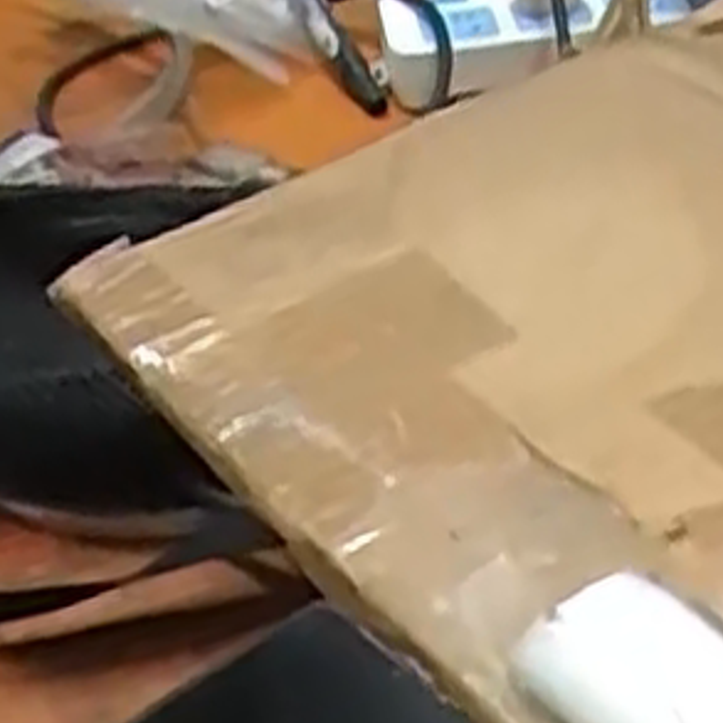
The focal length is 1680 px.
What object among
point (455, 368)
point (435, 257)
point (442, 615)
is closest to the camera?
point (442, 615)

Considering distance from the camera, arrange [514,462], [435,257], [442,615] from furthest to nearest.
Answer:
1. [435,257]
2. [514,462]
3. [442,615]

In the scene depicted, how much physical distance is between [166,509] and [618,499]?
256mm

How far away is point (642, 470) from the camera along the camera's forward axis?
0.941ft

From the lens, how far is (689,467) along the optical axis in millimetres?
287

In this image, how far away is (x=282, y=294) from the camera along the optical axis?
363 mm

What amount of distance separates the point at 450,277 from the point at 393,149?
0.226 ft

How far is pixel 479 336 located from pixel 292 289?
0.162 feet

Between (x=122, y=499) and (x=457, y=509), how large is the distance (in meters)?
0.258

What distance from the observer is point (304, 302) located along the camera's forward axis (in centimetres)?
35.8

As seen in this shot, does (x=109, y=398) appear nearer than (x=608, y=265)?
No

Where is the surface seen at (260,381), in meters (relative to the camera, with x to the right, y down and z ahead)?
(-0.020, 0.004, 0.339)

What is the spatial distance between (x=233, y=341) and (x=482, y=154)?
0.083m

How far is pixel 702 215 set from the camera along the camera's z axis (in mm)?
350

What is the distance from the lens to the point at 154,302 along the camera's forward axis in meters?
0.366

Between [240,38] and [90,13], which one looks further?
[90,13]

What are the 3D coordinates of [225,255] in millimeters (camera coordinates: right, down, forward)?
(-30, -24, 379)

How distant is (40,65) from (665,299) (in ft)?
2.003

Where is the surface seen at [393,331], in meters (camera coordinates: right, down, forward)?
(0.007, -0.006, 0.340)

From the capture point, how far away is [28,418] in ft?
1.692

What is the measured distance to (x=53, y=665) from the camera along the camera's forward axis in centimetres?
48.0

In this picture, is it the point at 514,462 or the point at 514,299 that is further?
the point at 514,299

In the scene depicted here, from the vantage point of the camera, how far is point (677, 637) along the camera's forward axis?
23.0 centimetres
